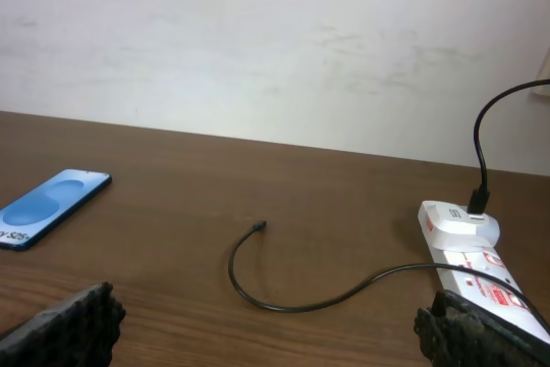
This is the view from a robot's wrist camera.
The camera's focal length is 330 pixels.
am i left of the strip seen at column 472, row 262
(Y/N)
Answer: Y
With 400mm more along my pointing direction, would I still be short of the strip seen at column 472, row 262? (Y/N)
Answer: N
